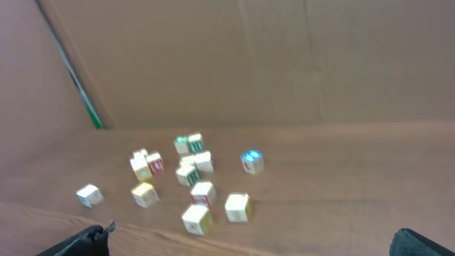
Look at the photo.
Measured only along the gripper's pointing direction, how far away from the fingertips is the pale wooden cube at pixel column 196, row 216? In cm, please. 25.5 cm
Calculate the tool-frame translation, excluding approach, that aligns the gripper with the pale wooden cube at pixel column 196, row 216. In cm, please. 9.0 cm to the left, then 20.4 cm down
